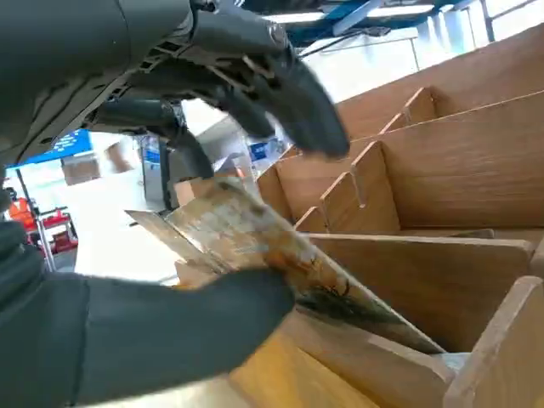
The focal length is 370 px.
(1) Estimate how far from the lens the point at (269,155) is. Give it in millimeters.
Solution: Roughly 1019 mm.
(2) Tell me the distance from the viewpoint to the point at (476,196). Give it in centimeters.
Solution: Maybe 15.6 cm.
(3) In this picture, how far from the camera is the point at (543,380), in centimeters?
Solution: About 7.4 cm.
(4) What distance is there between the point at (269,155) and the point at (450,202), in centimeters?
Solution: Around 86.8 cm.
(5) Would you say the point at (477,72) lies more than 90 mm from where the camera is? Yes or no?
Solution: Yes
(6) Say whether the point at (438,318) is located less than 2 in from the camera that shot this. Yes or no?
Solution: No
